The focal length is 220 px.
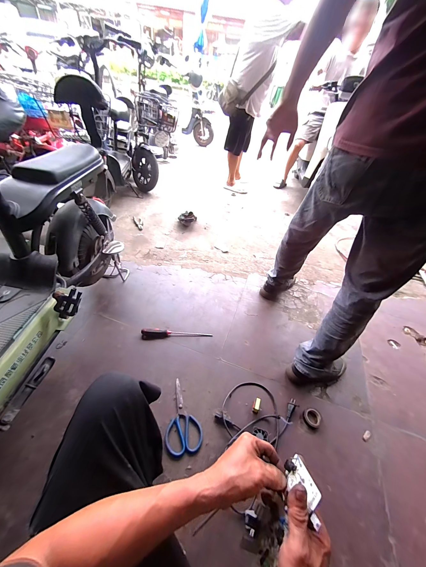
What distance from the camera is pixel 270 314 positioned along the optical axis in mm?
1084

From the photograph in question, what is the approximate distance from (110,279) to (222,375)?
74.5cm

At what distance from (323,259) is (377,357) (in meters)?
0.789

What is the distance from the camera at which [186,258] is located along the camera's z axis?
133.7cm

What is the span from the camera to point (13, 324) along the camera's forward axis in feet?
1.847

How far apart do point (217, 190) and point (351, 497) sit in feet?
7.764

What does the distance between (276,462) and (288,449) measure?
0.462 metres

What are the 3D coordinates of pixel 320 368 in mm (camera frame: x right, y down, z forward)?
(392, 311, 789)

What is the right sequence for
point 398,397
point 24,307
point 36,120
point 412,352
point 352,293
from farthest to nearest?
1. point 36,120
2. point 412,352
3. point 398,397
4. point 352,293
5. point 24,307

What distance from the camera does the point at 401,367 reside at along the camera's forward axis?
37.22 inches

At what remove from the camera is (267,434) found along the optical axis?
70.9cm

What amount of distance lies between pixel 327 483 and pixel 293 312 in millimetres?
648

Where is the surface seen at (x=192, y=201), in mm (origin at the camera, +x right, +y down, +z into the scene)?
(-196, -783, 2065)

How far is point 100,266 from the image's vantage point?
3.216ft

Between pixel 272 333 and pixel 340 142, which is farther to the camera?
pixel 272 333

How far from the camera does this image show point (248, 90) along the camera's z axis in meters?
1.773

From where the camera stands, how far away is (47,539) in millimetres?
245

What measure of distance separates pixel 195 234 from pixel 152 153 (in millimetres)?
961

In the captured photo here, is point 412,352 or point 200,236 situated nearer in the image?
point 412,352

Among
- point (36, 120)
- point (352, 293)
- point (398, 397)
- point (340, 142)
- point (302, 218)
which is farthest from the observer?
point (36, 120)

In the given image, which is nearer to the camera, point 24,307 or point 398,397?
point 24,307

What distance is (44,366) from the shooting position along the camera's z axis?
25.26 inches

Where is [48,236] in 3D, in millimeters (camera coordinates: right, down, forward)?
(-578, -166, 760)
